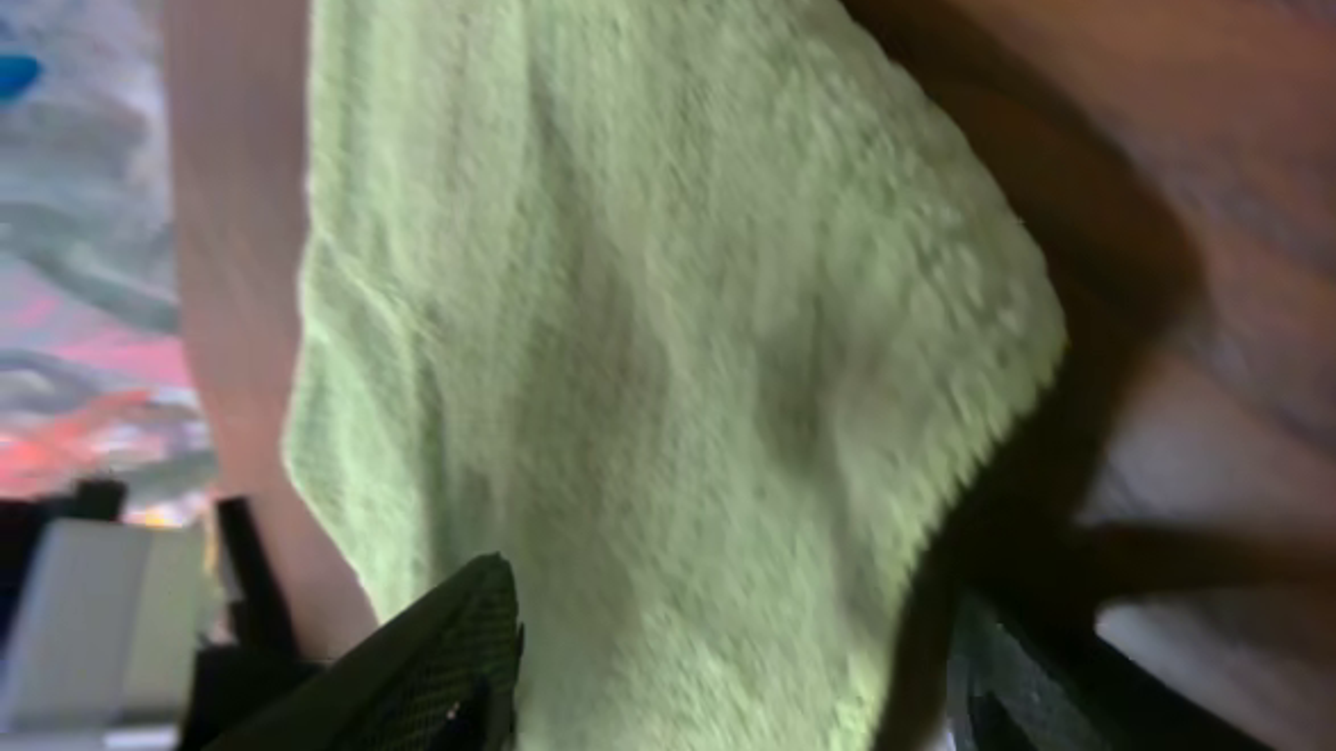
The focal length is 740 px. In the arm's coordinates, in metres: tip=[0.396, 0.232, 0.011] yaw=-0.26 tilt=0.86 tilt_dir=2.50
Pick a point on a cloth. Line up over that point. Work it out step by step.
Cloth: pixel (661, 322)
Spot straight below the gripper: (813, 566)
Gap right in the picture ≈ -0.039 m
Gap up in the picture ≈ 0.032 m
Picture right, in the arm's axes = (cos(yaw), sin(yaw)) = (cos(-0.26), sin(-0.26)) = (0.966, -0.257)
Picture up, in the arm's axes = (-sin(yaw), cos(yaw)) = (0.257, 0.966)
Move = gap right * picture right + gap up * picture up = -0.039 * (0.966, -0.257) + 0.032 * (0.257, 0.966) = (-0.029, 0.041) m
Target = tip + move = (0.396, 0.232) + (-0.029, 0.041) = (0.367, 0.273) m
Distance to move = sqrt((-0.029)^2 + 0.041^2) = 0.050 m
Already lined up (within 0.02 m)? 0.050 >= 0.02, so no
